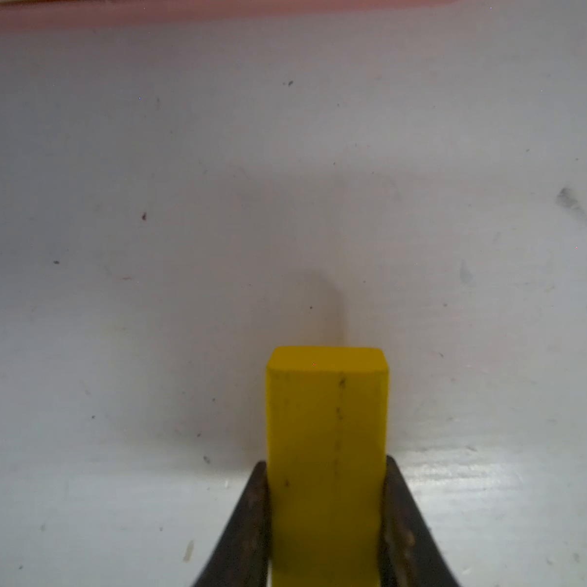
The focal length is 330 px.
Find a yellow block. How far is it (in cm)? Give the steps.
Pixel: (327, 386)
Edge pixels: (267, 466), (385, 466)
Apparent size = 385 − 267 = 118 px
Actual size ≈ 2.9 cm
Depth = focal length × actual size ÷ apparent size = 330 × 2.9 ÷ 118 = 8.1 cm
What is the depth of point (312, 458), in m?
0.08
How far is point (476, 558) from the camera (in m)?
0.11
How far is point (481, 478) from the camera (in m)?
0.11
